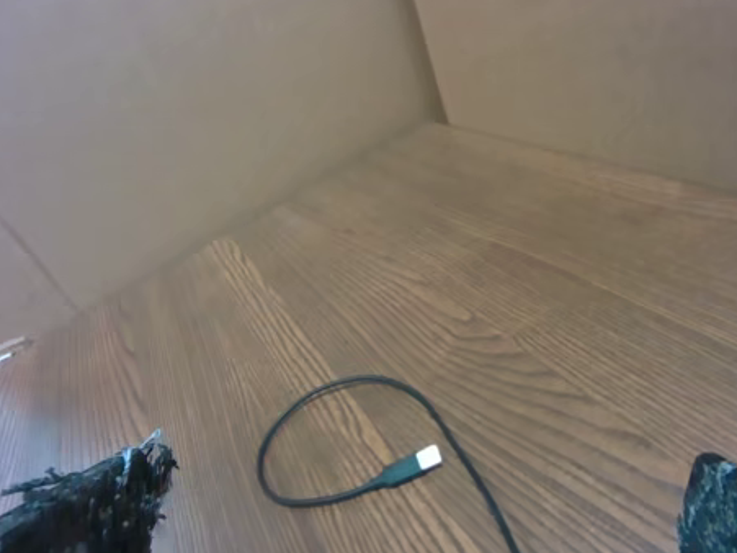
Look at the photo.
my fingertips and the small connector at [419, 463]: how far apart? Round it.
The Euclidean distance from the gripper fingertips to the small connector at [419, 463] is 27 cm.

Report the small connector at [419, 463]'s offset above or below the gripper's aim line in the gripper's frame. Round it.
The gripper's vertical error to the small connector at [419, 463], expressed in its own frame, is 18 cm down.

